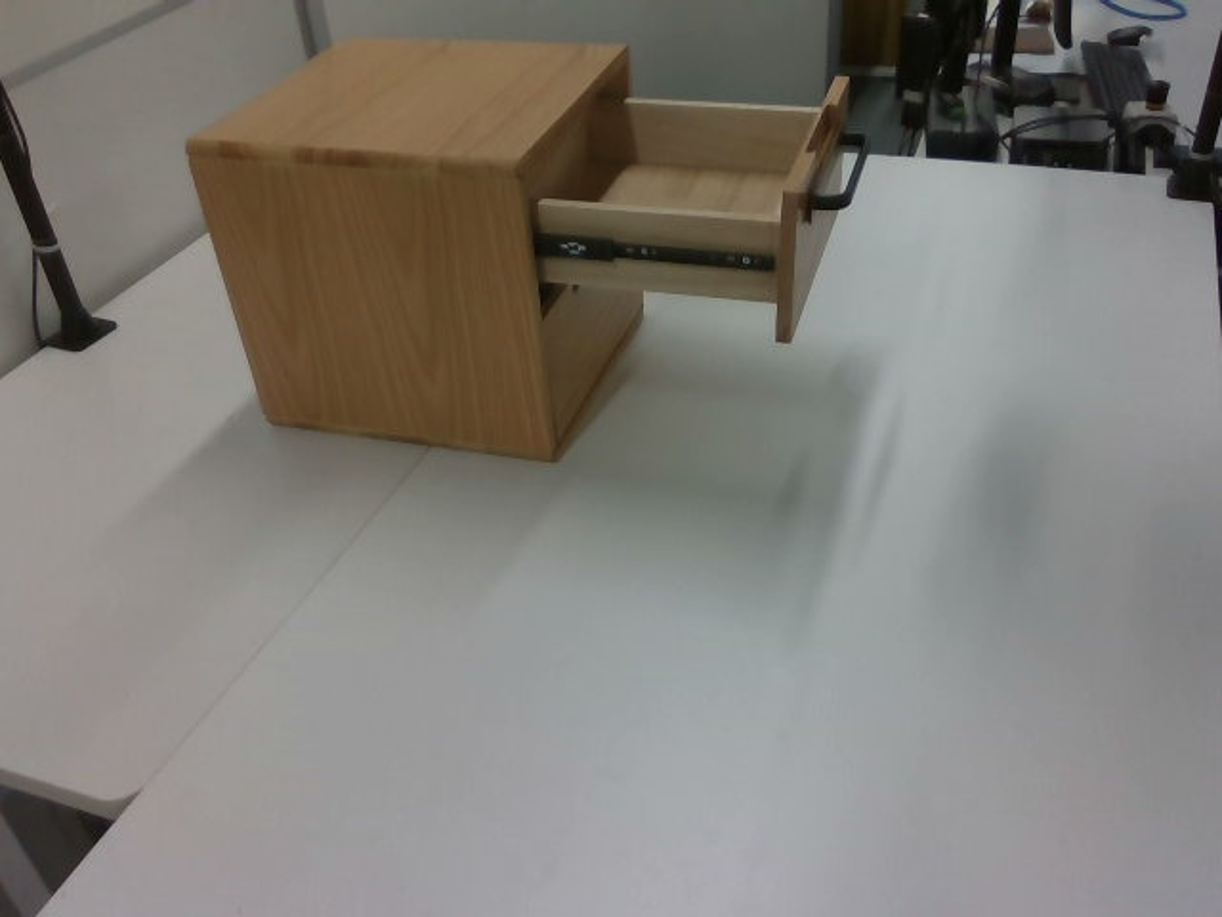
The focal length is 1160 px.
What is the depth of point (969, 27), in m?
1.05
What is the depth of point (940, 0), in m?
1.00
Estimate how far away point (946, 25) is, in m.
1.01
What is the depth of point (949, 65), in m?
1.11
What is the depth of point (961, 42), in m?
1.09
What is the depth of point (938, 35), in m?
1.01
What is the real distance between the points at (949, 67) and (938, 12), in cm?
11.2
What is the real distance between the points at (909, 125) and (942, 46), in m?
0.07
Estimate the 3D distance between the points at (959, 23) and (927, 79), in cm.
5.3
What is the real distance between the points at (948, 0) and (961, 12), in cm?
4.1
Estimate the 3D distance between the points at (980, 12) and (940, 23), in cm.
10.1
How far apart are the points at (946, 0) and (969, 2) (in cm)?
6.0
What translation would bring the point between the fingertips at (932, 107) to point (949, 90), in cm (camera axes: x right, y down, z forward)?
2.4, -2.4, 2.6
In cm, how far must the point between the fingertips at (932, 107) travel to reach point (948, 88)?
4.3
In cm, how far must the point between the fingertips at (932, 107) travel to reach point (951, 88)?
4.3
